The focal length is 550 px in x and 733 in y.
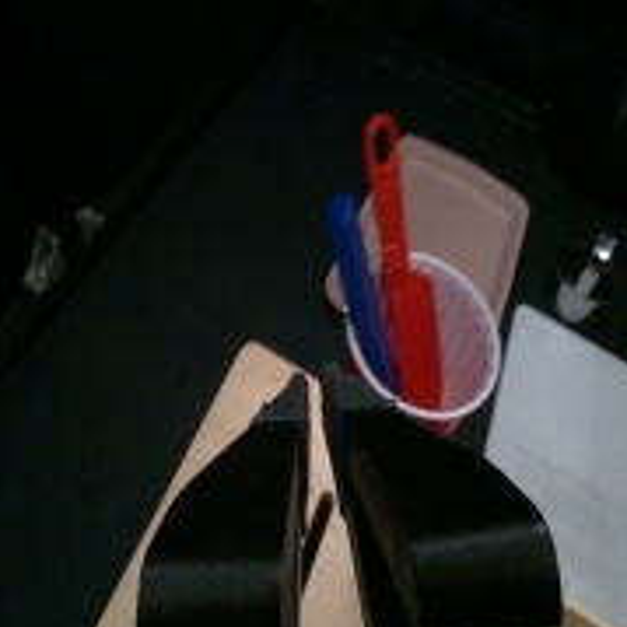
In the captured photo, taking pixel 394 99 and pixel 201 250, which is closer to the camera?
pixel 201 250

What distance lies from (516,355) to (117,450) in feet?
1.159

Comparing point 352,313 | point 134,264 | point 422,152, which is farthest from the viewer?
point 422,152

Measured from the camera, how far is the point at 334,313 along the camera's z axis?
505 millimetres

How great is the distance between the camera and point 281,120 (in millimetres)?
618

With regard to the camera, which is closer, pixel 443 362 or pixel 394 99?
pixel 443 362

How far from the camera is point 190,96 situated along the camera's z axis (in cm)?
58.0

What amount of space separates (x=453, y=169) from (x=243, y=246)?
25.1 centimetres

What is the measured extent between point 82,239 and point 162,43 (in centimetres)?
15.8

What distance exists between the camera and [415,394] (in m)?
0.422

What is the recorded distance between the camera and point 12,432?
1.347 ft

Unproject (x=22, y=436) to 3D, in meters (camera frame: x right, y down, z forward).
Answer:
(-0.220, 0.070, 0.411)

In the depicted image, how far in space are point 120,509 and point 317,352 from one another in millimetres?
186

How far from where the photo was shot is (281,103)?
632mm

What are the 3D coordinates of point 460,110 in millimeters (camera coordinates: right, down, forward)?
(180, -187, 674)

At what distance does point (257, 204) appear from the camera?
55.4 centimetres

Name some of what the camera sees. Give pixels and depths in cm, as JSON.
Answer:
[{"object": "red utensil", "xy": [383, 194], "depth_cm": 35.8}, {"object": "blue utensil", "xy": [359, 271], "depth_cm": 34.3}]

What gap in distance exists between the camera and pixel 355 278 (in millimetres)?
344
